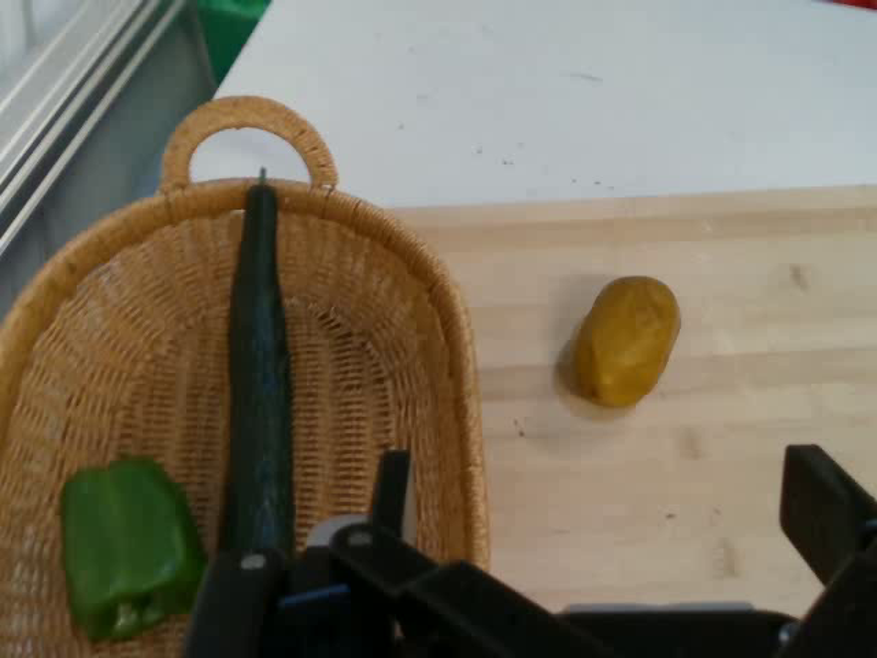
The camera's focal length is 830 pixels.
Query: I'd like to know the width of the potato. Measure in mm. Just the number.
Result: 57
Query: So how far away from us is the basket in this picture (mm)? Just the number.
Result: 523
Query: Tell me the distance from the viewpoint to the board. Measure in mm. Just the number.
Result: 516
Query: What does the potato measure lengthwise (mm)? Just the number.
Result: 89
